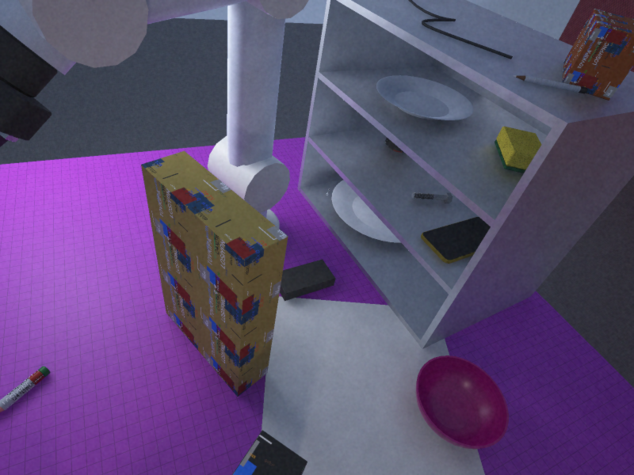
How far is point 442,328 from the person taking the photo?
69.0cm

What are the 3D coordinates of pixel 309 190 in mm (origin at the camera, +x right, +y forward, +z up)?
(-19, 992, 119)

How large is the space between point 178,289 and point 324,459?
0.321 m

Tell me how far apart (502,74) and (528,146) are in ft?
0.571

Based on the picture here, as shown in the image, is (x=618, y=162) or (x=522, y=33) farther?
(x=522, y=33)

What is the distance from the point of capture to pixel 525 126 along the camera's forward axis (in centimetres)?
76.4

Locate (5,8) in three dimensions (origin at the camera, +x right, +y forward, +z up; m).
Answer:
(-0.292, 0.369, 0.215)

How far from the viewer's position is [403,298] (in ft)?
2.563

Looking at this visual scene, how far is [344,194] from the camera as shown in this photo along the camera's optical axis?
98.2 centimetres

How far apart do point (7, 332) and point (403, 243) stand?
65.6 centimetres

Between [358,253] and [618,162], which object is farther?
[358,253]

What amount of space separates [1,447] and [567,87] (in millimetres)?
850

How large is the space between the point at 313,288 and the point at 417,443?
314mm

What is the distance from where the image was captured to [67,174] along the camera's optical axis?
2.981 feet

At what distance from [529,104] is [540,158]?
6.3 cm

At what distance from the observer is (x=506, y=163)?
0.621m

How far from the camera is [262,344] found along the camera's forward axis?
0.553 metres

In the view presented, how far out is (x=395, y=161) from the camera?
877 mm

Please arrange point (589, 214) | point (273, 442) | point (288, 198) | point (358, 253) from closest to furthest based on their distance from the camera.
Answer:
1. point (273, 442)
2. point (589, 214)
3. point (358, 253)
4. point (288, 198)

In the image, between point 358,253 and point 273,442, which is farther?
point 358,253

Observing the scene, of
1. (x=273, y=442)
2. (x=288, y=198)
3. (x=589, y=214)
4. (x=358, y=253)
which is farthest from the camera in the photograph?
(x=288, y=198)

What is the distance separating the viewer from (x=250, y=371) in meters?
0.579

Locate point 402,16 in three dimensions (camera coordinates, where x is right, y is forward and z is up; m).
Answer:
(0.138, 0.639, 0.359)
